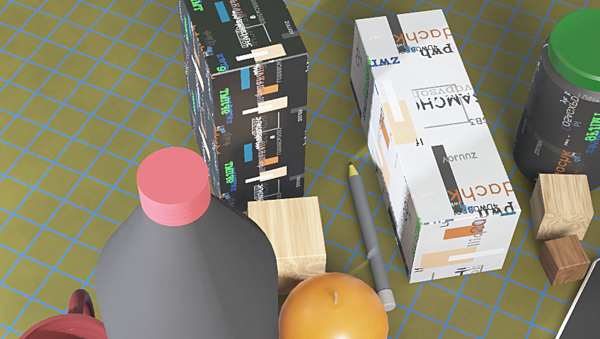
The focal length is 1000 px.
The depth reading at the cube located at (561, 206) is 75 centimeters.
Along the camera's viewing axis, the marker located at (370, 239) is 76 centimeters out.
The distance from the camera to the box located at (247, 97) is 68 centimeters.
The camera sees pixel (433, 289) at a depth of 75 centimeters.
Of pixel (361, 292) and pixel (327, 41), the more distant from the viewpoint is pixel (327, 41).
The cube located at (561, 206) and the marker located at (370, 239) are 15 centimeters apart.
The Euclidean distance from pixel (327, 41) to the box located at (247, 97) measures 24 centimeters.
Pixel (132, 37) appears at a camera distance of 90 centimeters.
